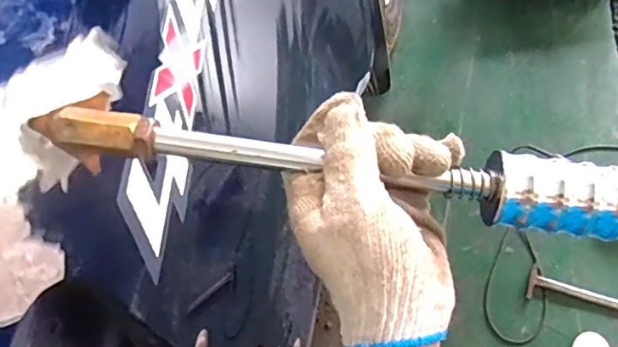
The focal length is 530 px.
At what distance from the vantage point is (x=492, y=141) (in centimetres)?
146.3

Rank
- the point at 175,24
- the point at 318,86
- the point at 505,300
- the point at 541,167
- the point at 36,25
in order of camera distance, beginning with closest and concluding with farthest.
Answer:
the point at 541,167
the point at 36,25
the point at 175,24
the point at 318,86
the point at 505,300

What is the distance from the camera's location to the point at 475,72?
4.910ft

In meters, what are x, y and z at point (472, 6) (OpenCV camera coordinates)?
(0.509, -0.523, 1.586)

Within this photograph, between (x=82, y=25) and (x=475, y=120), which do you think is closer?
(x=82, y=25)

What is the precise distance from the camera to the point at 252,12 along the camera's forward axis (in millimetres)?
559

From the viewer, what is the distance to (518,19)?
59.79 inches

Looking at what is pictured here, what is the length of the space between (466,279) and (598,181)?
111.7 centimetres

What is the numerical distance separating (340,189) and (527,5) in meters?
1.444

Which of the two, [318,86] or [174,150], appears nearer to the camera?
[174,150]

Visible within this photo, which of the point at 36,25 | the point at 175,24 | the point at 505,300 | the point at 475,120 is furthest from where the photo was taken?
the point at 475,120

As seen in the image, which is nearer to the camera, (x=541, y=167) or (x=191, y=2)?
(x=541, y=167)

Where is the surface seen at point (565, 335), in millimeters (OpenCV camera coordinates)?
(653, 417, 1261)

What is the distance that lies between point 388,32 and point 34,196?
1.128 meters

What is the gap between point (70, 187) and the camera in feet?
1.120

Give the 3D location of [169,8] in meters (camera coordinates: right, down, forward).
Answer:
(-0.100, -0.124, 0.426)

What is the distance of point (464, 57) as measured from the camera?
59.52 inches

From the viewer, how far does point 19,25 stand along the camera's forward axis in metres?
0.322

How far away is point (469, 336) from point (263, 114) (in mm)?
993

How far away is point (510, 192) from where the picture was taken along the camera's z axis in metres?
0.293

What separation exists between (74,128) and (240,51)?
9.65 inches

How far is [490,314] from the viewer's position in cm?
132.4

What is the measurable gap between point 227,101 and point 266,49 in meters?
0.122
